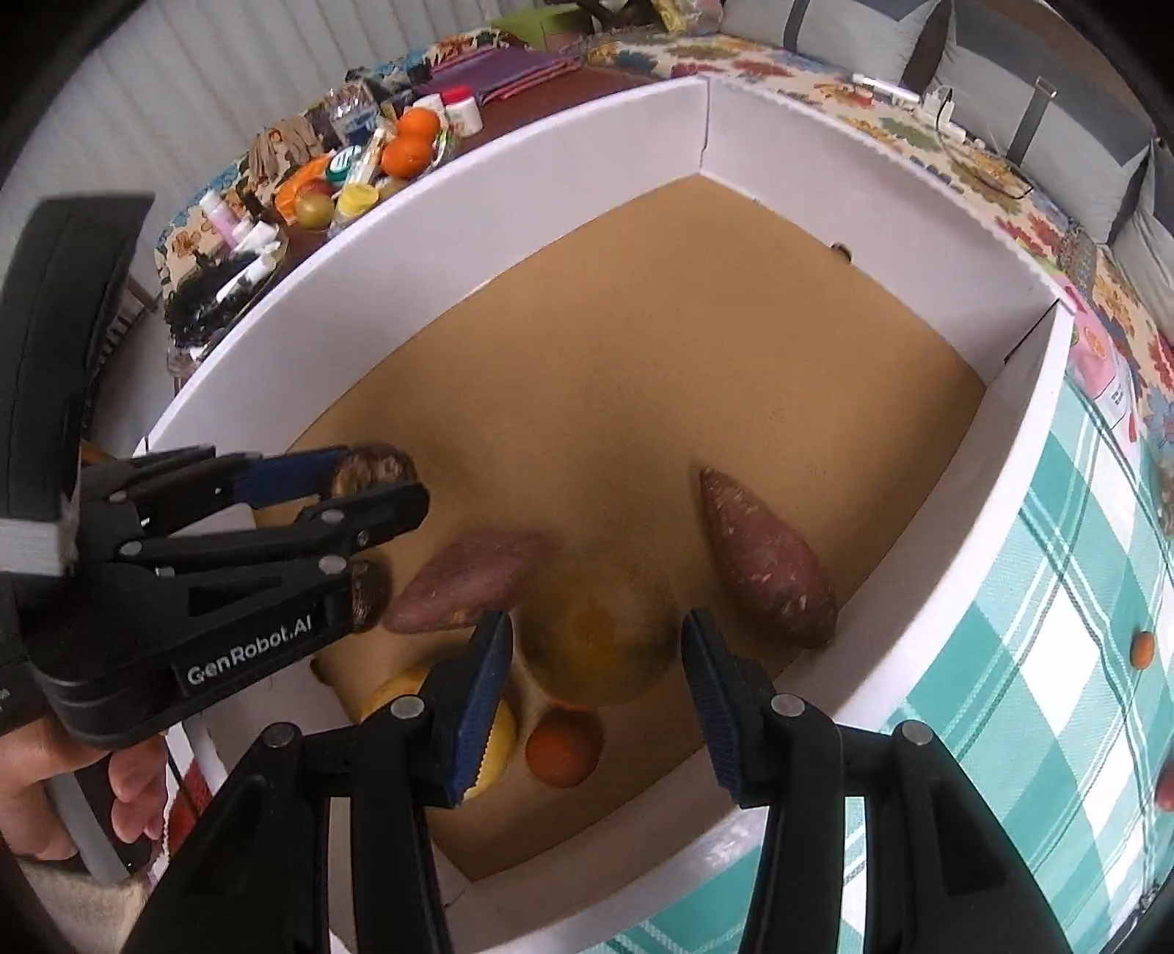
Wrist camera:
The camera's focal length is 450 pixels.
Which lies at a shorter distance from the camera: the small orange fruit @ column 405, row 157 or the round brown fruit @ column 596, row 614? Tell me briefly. The round brown fruit is the nearer one.
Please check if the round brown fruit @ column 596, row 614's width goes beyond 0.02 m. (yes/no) yes
